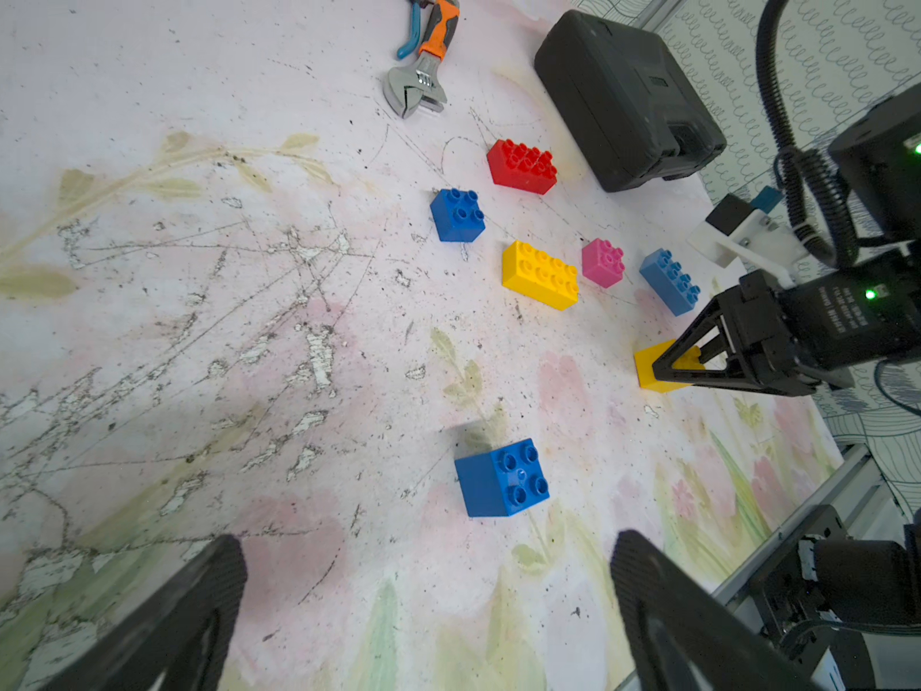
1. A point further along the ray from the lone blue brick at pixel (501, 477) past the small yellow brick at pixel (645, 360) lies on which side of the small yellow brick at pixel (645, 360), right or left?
Right.
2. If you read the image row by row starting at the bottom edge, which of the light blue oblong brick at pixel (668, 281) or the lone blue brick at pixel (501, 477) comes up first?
The lone blue brick.
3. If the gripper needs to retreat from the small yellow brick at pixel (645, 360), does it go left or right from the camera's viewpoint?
Left.
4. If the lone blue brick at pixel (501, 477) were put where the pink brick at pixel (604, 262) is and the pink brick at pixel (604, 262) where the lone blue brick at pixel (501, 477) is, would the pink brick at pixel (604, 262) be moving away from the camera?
No.
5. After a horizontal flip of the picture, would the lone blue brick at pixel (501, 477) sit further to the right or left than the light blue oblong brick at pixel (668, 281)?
Right.
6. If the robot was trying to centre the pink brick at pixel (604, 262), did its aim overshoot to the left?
Yes.
